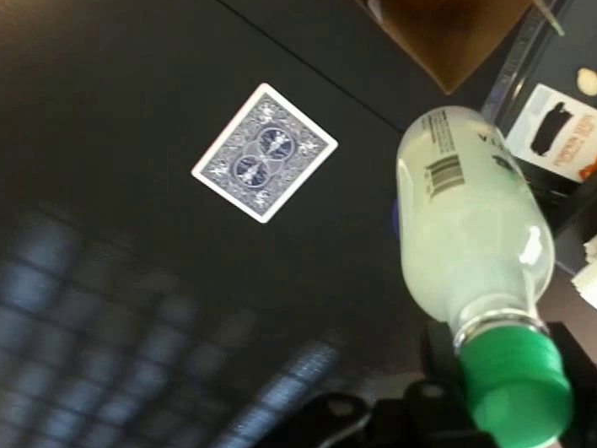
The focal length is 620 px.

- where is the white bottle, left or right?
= right
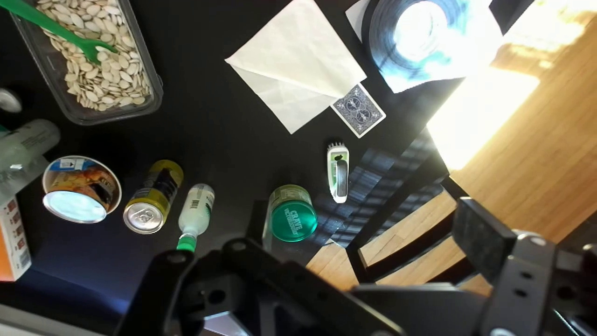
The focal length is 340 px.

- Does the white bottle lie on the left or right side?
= left
